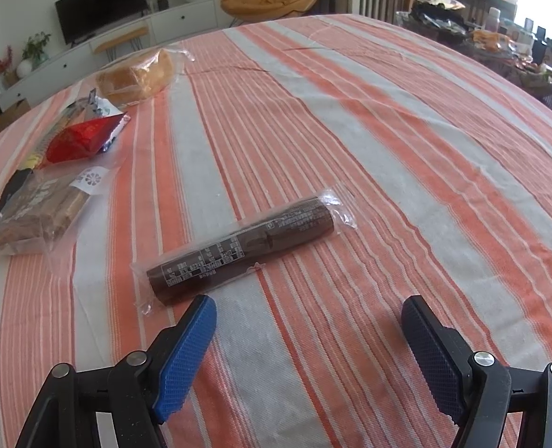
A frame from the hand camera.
Q1. I need to know: is pixel (202, 28) over 1000 mm from the camera?
1: Yes
2: No
A1. 1

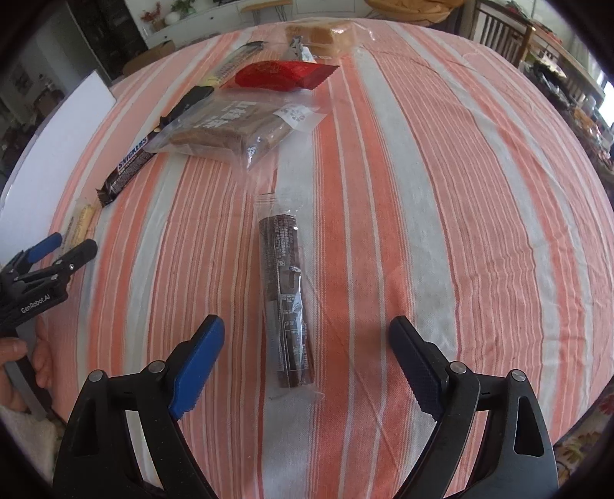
Q2. I need to know: is pixel (289, 125) over 78 mm from the camera?
1: Yes
2: No
A2. 1

